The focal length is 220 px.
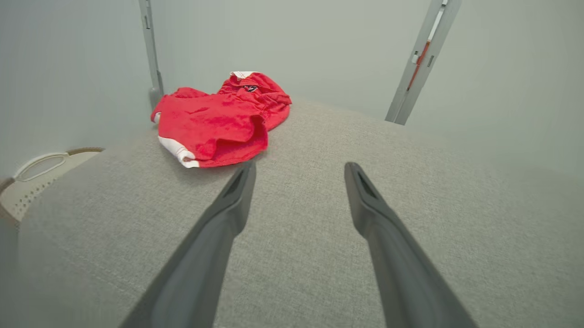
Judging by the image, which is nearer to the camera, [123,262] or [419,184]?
[123,262]

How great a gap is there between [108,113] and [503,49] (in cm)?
118.2

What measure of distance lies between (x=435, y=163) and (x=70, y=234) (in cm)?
47.0

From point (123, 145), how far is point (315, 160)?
0.270 metres

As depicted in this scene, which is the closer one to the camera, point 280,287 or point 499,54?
point 280,287

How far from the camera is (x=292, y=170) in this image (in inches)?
11.41

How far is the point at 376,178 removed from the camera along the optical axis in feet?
0.979

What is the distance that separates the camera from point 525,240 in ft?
0.795

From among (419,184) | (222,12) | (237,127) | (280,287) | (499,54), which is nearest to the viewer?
(280,287)

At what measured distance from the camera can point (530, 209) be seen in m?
0.288

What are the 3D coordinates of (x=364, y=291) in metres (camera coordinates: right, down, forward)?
(0.063, 0.117, 0.187)

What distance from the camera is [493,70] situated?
653mm

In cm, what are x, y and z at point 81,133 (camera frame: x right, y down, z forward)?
(-57.8, -6.2, 58.8)

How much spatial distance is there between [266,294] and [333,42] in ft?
2.511

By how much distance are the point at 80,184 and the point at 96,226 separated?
73 mm

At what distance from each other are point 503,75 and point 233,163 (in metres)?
0.854

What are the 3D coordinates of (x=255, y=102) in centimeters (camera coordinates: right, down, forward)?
(-6.4, -9.7, 40.0)

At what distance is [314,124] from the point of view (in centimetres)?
41.2

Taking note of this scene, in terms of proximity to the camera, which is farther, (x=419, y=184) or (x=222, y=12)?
(x=222, y=12)

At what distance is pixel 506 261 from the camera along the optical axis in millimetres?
218

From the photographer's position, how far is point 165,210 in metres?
0.225

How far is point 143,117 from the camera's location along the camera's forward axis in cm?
75.8

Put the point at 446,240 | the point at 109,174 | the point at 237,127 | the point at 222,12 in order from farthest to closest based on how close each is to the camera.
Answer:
the point at 222,12, the point at 237,127, the point at 109,174, the point at 446,240
